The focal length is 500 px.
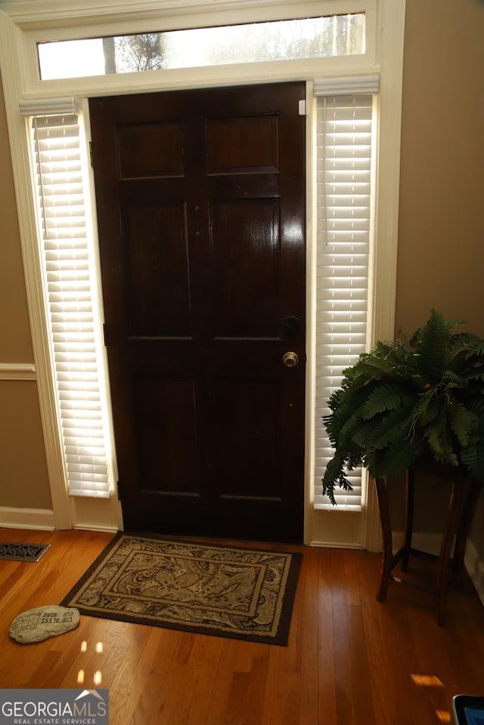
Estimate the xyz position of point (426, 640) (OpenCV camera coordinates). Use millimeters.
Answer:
(739, 1110, 1978)

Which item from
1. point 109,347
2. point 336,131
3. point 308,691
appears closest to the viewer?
point 308,691

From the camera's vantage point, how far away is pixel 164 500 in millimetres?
2695

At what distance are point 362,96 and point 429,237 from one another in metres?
0.67

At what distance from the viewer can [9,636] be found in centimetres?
205

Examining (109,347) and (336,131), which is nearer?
(336,131)

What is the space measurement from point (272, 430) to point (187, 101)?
5.31 ft

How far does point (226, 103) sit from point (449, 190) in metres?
1.07

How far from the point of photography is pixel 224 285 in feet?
7.91

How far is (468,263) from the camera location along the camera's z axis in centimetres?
219

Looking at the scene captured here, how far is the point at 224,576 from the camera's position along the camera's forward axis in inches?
93.0

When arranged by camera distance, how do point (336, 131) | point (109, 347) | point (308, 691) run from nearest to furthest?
point (308, 691) → point (336, 131) → point (109, 347)

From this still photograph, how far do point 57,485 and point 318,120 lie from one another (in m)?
2.30

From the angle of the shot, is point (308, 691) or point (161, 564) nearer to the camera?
point (308, 691)

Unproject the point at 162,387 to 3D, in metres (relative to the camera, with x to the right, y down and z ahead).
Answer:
(-0.41, 0.13, 2.58)

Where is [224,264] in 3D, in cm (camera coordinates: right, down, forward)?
(-8, -47, 239)

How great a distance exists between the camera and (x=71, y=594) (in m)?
2.29

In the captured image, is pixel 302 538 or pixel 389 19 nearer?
pixel 389 19

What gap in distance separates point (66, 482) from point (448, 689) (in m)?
2.04

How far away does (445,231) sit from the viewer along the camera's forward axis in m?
2.18

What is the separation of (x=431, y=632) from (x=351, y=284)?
152cm

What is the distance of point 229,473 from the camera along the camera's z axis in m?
2.61

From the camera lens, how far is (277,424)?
251cm
